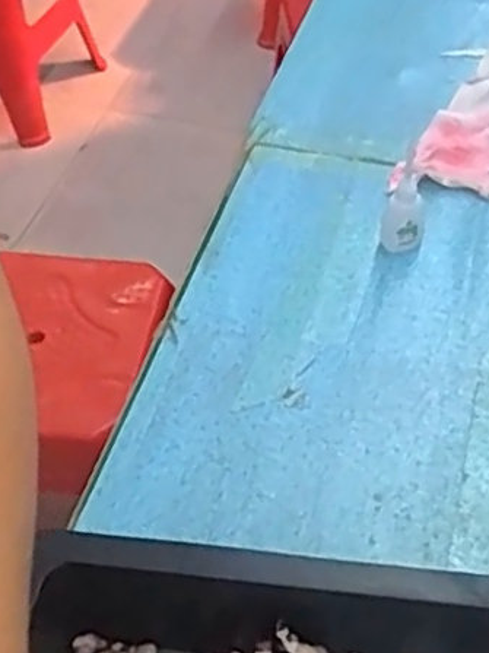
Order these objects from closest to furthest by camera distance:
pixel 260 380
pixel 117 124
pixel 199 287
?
pixel 260 380, pixel 199 287, pixel 117 124

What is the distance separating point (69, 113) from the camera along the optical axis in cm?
215.9

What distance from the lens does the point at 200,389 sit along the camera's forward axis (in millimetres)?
610

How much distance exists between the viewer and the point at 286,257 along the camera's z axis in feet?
2.264

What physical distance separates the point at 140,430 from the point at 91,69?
5.914ft

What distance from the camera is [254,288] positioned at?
0.667m

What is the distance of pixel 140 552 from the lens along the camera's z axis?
16.93 inches

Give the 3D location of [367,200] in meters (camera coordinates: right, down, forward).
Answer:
(0.104, -0.107, 0.726)

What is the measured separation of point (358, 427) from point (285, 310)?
0.372 ft

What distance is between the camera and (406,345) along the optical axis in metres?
0.620

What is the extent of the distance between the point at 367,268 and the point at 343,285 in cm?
2.8

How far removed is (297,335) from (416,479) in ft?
0.462

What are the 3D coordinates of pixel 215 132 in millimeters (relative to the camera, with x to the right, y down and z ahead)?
(-69, -473, 2107)

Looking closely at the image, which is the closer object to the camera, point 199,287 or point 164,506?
point 164,506

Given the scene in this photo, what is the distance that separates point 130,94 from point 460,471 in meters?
1.830

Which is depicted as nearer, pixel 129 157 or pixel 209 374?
pixel 209 374

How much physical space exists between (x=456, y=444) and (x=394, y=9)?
0.561m

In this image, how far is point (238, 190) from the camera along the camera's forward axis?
0.761 m

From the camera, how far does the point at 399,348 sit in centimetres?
61.9

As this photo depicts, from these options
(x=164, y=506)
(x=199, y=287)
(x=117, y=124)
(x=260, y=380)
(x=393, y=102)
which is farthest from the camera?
(x=117, y=124)

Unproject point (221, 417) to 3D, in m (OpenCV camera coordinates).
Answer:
(-0.015, 0.061, 0.594)

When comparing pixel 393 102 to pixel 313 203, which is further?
pixel 393 102

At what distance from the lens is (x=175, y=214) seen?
1985mm
